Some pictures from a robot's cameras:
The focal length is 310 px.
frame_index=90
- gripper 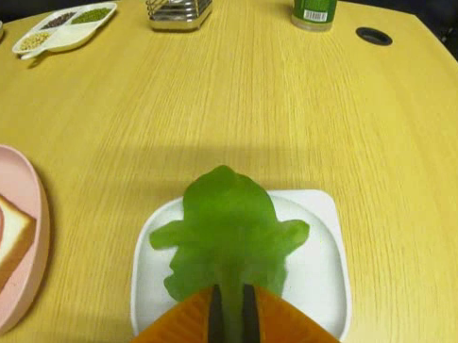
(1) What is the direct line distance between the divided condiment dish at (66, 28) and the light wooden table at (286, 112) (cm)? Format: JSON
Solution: {"estimate_cm": 39.1}
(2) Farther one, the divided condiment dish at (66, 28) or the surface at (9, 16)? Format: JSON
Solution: {"estimate": "surface at (9, 16)"}
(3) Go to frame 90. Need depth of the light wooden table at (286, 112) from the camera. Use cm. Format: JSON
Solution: {"estimate_cm": 28.8}
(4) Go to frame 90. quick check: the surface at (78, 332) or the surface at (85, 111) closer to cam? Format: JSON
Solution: {"estimate": "surface at (78, 332)"}
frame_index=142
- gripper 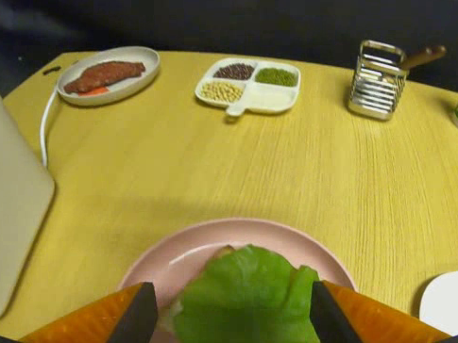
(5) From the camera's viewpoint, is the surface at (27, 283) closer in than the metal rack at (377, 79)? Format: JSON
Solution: {"estimate": true}
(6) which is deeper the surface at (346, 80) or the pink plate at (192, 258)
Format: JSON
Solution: {"estimate": "surface at (346, 80)"}
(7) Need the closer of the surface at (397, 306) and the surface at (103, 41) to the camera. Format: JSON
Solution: {"estimate": "surface at (397, 306)"}
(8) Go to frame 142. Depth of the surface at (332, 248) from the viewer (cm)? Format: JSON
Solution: {"estimate_cm": 28.1}
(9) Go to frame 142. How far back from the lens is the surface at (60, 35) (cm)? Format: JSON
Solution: {"estimate_cm": 67.8}
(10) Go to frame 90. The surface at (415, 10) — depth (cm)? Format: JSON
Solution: {"estimate_cm": 54.4}
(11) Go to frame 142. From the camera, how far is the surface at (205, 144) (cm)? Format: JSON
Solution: {"estimate_cm": 40.1}
